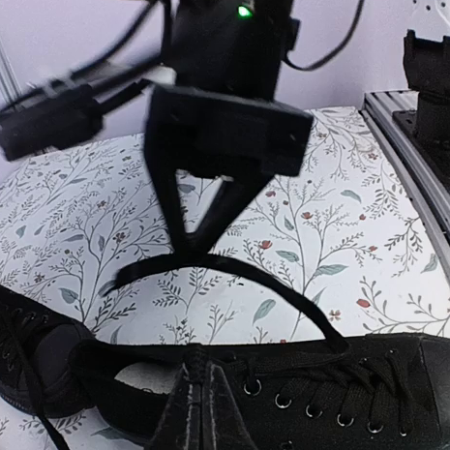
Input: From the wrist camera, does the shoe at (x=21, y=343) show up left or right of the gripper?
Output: Left.
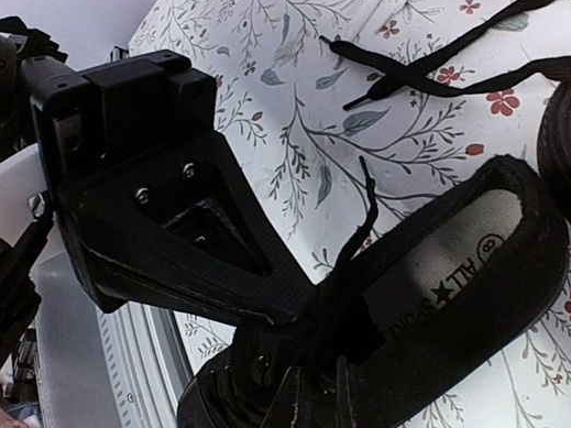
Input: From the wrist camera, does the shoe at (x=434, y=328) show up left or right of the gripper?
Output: Right.
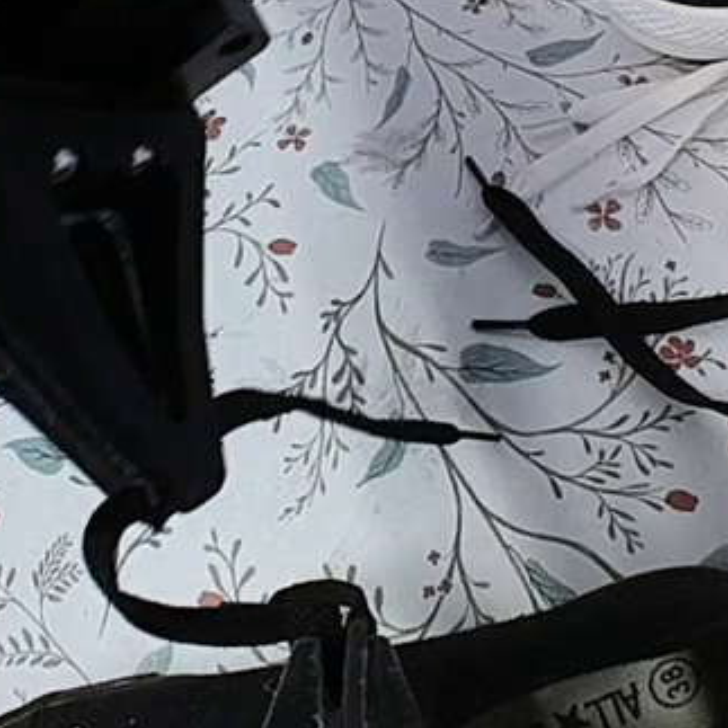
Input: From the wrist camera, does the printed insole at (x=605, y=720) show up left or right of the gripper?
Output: Right.
